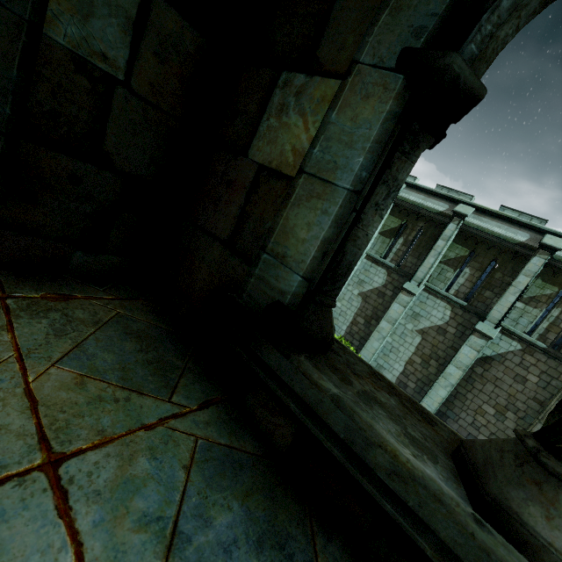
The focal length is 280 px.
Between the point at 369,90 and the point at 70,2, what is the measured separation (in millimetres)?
1230

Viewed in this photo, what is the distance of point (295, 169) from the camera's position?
4.06 ft

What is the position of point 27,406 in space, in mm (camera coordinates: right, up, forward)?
(-802, -396, 890)

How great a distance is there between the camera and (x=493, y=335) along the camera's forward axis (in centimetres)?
1273

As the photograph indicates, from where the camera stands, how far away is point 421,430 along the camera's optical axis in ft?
3.41

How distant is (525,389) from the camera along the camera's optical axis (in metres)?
12.3

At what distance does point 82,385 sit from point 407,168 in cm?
147

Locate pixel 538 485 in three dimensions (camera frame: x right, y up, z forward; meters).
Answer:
(0.69, -0.54, 0.75)

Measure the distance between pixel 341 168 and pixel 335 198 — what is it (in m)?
0.12

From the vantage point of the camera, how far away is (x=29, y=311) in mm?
1243

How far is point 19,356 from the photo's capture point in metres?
1.03

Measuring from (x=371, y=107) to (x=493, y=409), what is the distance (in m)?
16.4

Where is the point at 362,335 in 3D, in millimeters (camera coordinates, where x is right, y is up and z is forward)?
(4756, -3214, 16453)

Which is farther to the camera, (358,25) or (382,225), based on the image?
(382,225)

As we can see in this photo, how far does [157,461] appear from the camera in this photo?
0.92m

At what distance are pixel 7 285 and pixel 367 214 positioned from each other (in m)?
1.66

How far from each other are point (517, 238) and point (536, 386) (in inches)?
258

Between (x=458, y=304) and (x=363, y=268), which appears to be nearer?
(x=458, y=304)

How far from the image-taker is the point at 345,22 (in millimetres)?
1144

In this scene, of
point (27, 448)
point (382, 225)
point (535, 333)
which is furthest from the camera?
point (382, 225)

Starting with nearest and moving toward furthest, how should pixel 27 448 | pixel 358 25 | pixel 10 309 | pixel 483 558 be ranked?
1. pixel 483 558
2. pixel 27 448
3. pixel 358 25
4. pixel 10 309

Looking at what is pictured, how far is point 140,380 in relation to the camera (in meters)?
1.19

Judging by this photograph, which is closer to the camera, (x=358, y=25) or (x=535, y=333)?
(x=358, y=25)
